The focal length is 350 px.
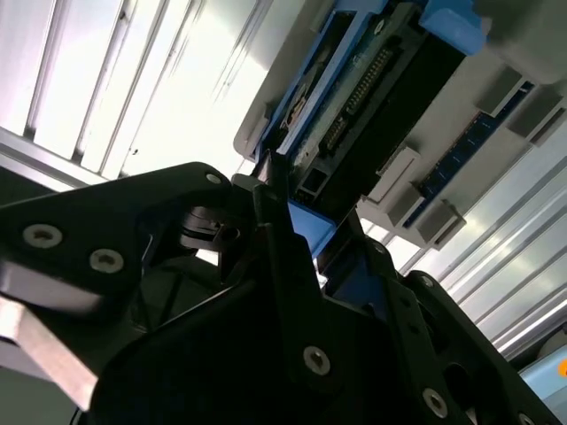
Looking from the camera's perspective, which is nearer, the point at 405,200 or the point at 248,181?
the point at 248,181

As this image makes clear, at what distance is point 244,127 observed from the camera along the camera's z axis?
280 mm

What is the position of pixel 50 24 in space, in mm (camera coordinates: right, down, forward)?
(-167, -135, 250)

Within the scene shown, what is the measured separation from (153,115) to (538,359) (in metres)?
0.47

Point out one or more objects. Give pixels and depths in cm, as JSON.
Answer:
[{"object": "disk", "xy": [381, 88], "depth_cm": 11.0}]

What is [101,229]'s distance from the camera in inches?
2.85

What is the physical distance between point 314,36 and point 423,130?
11.1 centimetres

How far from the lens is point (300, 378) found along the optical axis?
0.06 m

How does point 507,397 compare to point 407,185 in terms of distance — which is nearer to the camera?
point 507,397

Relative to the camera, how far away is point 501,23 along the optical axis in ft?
0.43

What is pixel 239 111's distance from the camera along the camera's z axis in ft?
0.92

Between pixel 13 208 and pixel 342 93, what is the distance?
0.10 m

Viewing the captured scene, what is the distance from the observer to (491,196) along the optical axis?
1.042 feet

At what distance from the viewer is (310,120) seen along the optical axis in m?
0.14

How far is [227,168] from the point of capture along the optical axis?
0.30 metres

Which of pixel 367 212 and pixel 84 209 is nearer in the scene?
pixel 84 209

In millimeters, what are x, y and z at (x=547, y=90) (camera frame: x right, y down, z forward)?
(199, -90, 260)

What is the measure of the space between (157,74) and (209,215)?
210mm
